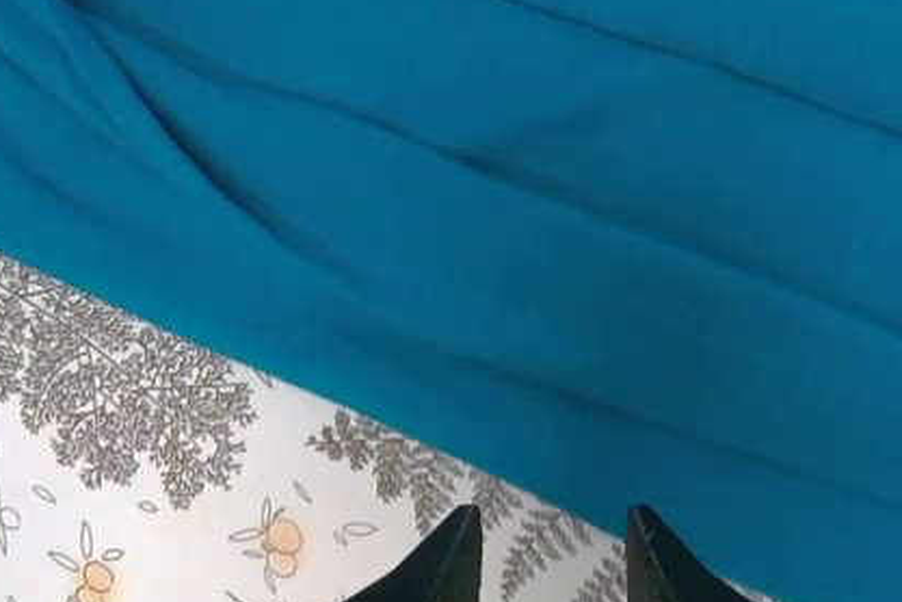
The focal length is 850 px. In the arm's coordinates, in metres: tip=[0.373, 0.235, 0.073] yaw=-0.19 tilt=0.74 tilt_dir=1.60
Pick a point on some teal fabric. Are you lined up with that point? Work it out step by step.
Teal fabric: at (801, 219)
Spot straight below the gripper: (598, 460)
Gap right in the image ≈ 0.044 m
Gap up in the image ≈ 0.055 m
Image right, in the arm's axes = (cos(yaw), sin(yaw)) = (cos(-0.19), sin(-0.19)) = (0.982, -0.189)
Image up, in the arm's axes = (-sin(yaw), cos(yaw)) = (0.189, 0.982)
Move = gap right × image right + gap up × image up = 0.044 × (0.982, -0.189) + 0.055 × (0.189, 0.982) = (0.054, 0.046) m
Target = tip + move = (0.373, 0.235) + (0.054, 0.046) = (0.427, 0.281) m
Distance to move = √(0.054² + 0.046²) = 0.071 m
Lined up (within 0.02 m)? 0.071 ≥ 0.02, so no
